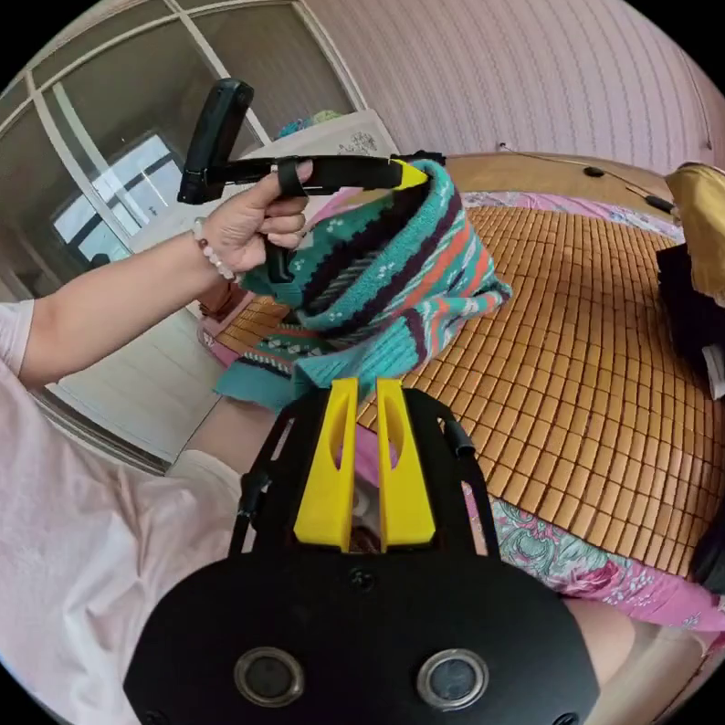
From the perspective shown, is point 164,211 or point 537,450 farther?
point 164,211

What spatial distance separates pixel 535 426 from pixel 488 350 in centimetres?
16.9

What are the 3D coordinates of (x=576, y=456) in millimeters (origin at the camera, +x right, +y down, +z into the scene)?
(305, 128, 272)

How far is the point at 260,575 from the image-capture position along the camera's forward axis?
4.1cm

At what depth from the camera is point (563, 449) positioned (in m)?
0.29

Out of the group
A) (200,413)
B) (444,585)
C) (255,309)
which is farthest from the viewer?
(200,413)

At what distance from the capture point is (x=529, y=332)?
1.392 feet

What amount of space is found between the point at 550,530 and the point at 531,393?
0.21m

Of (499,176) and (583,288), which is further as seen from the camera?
(499,176)

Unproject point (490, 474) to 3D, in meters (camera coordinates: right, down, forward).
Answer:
(0.184, 0.157, 0.316)

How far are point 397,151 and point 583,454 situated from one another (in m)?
2.51

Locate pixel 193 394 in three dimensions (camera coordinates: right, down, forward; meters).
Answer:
(-1.140, 0.205, 1.493)

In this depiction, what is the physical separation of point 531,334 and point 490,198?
0.78 m

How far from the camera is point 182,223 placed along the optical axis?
1.06m

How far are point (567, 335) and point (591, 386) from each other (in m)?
0.11

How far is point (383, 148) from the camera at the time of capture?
172.1 cm

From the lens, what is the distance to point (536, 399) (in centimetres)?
34.9

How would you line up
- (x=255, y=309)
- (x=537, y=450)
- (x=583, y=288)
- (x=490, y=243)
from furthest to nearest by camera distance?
(x=255, y=309) → (x=490, y=243) → (x=583, y=288) → (x=537, y=450)

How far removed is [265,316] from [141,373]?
42.57 inches

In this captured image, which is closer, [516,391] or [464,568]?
[464,568]

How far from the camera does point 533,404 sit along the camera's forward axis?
0.35 m

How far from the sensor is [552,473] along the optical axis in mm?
276

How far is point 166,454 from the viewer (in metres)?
1.45
